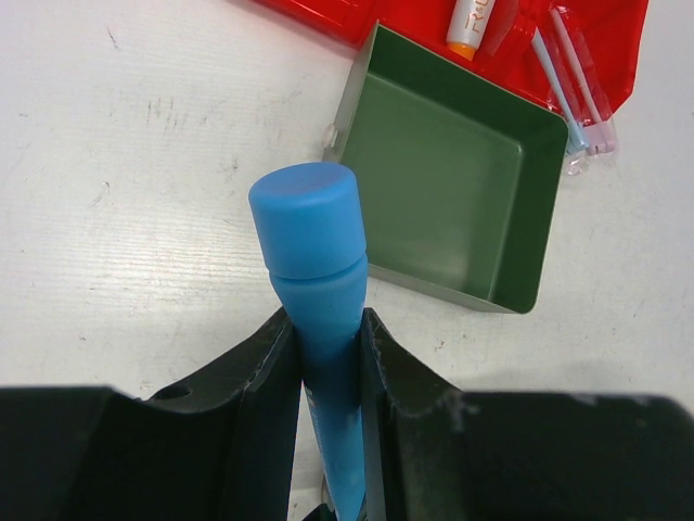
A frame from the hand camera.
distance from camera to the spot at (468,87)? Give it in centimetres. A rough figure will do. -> 37 centimetres
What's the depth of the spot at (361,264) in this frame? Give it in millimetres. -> 113 millimetres
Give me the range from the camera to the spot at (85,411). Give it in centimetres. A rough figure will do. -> 3 centimetres
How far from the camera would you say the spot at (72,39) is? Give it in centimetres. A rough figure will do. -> 32 centimetres
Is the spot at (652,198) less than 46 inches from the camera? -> Yes
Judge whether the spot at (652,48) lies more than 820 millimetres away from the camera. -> No
